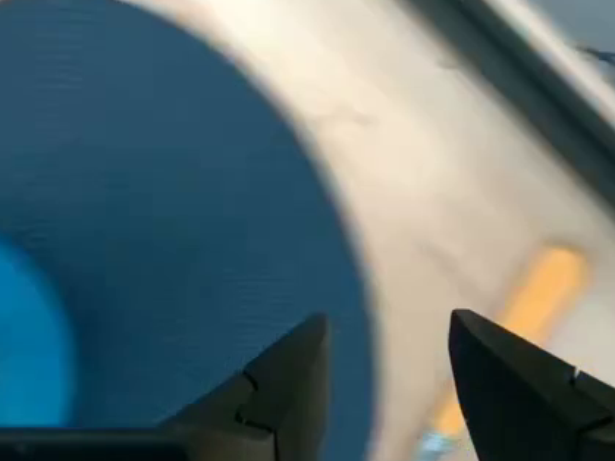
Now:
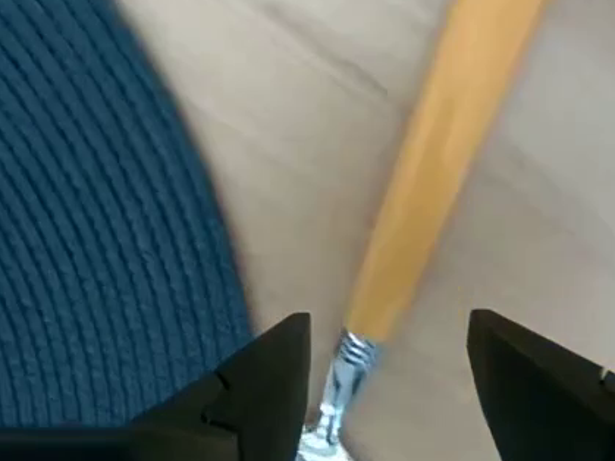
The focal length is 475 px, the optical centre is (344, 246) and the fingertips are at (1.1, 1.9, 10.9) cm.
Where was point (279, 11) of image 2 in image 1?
[435, 252]
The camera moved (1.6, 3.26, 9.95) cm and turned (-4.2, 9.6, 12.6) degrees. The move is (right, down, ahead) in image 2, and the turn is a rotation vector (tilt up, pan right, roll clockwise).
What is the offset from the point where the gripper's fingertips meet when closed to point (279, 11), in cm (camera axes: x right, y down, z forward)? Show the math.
Same point in image 1: (435, 252)
Lens distortion: small
With the camera's turn undone = (435, 252) rotated by (4.2, -9.6, -12.6) degrees = (350, 206)
Disparity in y = 206 − 11 = 195 px
Pixels from centre = 206 − 246 = -40 px
Depth = (focal length × move down − pixels from centre × move ahead) ÷ disparity = (475 × 3.26 − (-40) × 9.95) ÷ 195 = (1548.5 − (-398)) ÷ 195 = 1946.5 ÷ 195 = 10.0 cm
Right of the camera = (x − centre x) × depth ÷ focal length = (279 − 344) × 10.0 ÷ 475 = -1.4 cm
Down from the camera = (y − centre y) × depth ÷ focal length = (11 − 246) × 10.0 ÷ 475 = -4.9 cm
Offset = (right, down, depth) − fingertips = (-1.4, -4.9, 10.0) − (1.1, 1.9, 10.9) = (-2.5, -6.8, -0.9) cm
Would closing now pinch that exact spot? no
